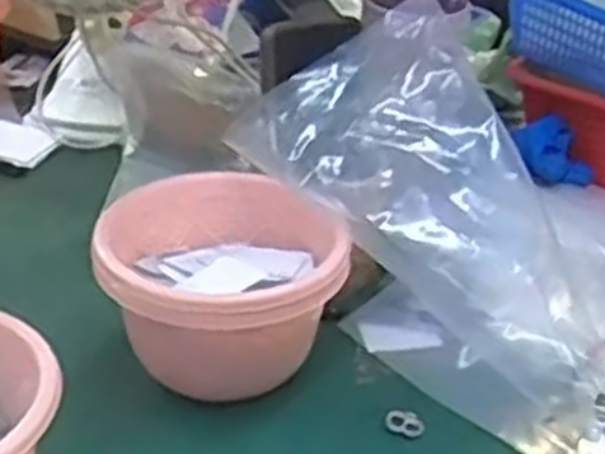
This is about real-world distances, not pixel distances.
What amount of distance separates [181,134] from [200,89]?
0.045 metres

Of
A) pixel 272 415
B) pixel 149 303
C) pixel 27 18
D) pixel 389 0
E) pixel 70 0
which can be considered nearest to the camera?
pixel 149 303

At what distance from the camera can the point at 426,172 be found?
2.040 feet

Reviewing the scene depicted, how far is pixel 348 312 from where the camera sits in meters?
0.707

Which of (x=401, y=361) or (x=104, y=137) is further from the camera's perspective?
(x=104, y=137)

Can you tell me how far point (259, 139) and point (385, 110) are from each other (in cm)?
8.6

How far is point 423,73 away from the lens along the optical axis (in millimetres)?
669

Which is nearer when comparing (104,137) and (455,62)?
(455,62)

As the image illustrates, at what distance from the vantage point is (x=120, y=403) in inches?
23.62

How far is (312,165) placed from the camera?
61.1 cm

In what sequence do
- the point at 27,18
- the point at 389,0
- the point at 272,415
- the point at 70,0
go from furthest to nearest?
the point at 27,18 → the point at 70,0 → the point at 389,0 → the point at 272,415

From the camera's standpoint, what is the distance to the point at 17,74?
3.472 ft

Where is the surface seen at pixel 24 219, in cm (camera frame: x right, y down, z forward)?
(-21.6, -0.6, 80.6)

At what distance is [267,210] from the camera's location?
68.5 cm

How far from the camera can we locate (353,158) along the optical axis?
61.8cm

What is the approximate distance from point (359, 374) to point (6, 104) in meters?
0.515

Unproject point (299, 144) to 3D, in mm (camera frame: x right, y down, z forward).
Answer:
(-2, -50, 607)

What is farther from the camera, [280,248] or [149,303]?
[280,248]

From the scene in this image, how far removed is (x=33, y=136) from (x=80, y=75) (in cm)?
7.0

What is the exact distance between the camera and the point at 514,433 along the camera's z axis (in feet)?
2.041

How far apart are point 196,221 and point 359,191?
0.130 metres

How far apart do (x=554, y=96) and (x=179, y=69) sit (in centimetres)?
33.5

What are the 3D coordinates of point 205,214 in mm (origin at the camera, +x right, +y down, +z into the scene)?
(-65, -8, 684)
